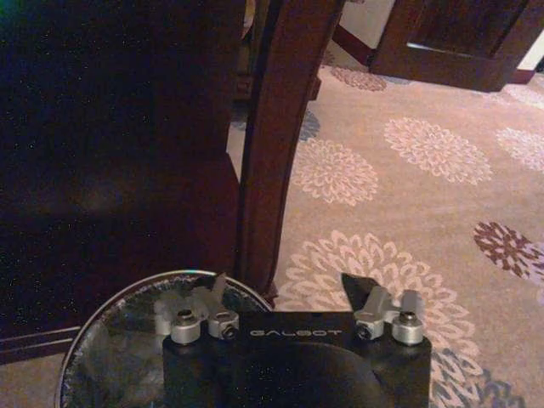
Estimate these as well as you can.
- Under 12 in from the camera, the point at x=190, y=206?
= no
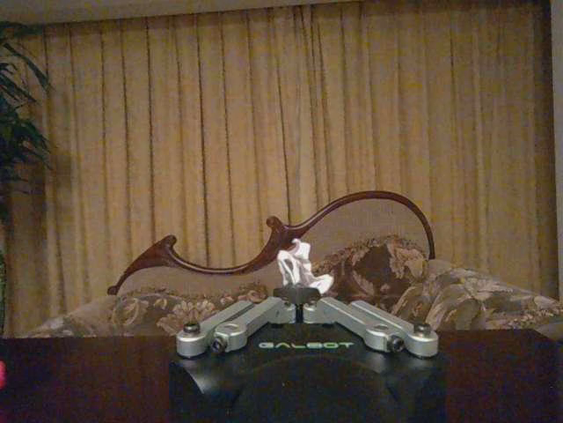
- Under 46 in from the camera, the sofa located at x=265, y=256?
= no
